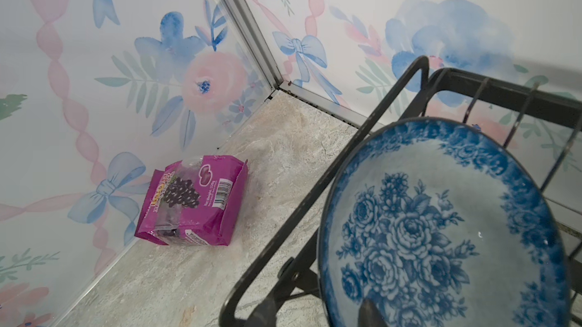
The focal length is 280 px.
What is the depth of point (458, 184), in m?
0.153
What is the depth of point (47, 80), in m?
0.392
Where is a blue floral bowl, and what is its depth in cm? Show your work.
Pixel: (441, 242)
Endpoints: (318, 260), (565, 260)
Span in the image = 565 - 318 = 247 px
Real span: about 12.0 cm
Depth = focal length * real span / span in the image = 280 * 12.0 / 247 = 13.6 cm
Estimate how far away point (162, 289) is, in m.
0.446
